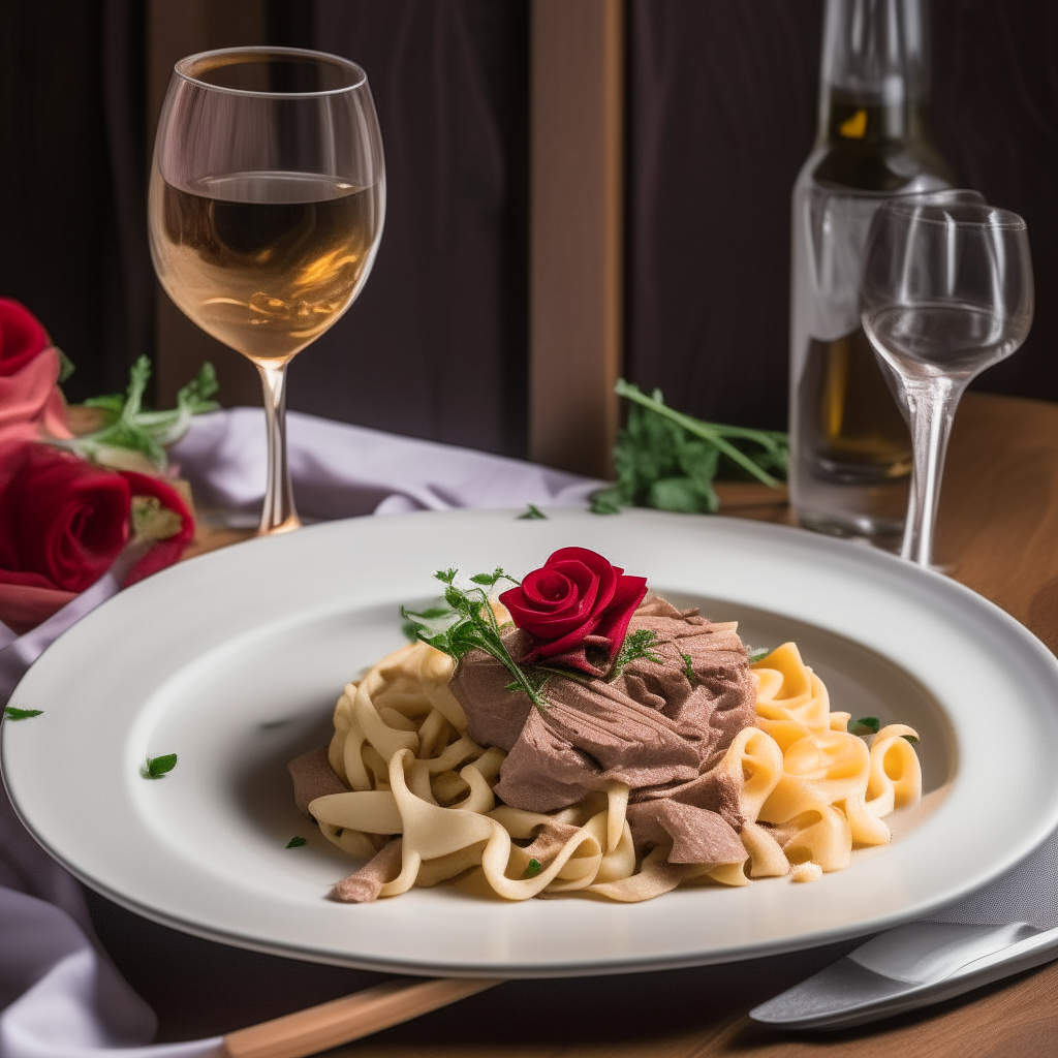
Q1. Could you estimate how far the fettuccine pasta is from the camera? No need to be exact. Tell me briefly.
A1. The fettuccine pasta is at a depth of 27 inches.

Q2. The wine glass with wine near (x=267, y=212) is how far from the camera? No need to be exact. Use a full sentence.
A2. The camera sees the wine glass with wine near (x=267, y=212) at a depth of 32 inches.

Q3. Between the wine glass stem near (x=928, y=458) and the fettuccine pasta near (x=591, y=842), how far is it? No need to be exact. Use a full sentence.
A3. distance from the fettuccine pasta near (x=591, y=842) to the wine glass stem near (x=928, y=458) is roughly 9 inches

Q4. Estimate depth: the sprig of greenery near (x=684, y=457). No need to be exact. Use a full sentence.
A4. The estimated depth of the sprig of greenery near (x=684, y=457) from the camera is 37 inches.

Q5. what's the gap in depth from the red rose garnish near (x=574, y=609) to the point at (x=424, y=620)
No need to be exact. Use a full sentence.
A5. The point at (x=424, y=620) sits deeper in the scene than the red rose garnish near (x=574, y=609), by 6 inches.

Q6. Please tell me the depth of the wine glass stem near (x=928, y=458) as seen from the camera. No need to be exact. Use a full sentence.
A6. As far as I can tell, the wine glass stem near (x=928, y=458) is 33 inches from the camera.

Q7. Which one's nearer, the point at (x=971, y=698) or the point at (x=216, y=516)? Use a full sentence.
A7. The point at (x=971, y=698) and the point at (x=216, y=516) differ in depth, and the closer of them is the point at (x=971, y=698).

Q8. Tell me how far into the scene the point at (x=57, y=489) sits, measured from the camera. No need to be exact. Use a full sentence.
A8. The distance between the lens and the point at (x=57, y=489) is 33 inches.

